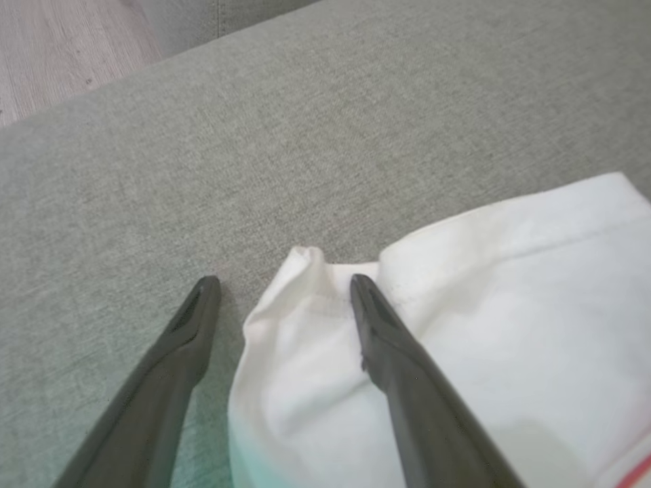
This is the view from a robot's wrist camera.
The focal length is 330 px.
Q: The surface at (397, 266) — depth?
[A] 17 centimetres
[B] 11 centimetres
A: [B] 11 centimetres
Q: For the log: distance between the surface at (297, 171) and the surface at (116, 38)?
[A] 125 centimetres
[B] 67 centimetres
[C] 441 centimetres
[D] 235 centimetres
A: [B] 67 centimetres
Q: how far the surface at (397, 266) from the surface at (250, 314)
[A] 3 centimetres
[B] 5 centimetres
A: [B] 5 centimetres
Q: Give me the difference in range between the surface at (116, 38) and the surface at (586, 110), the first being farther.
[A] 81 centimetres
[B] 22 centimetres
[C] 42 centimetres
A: [C] 42 centimetres
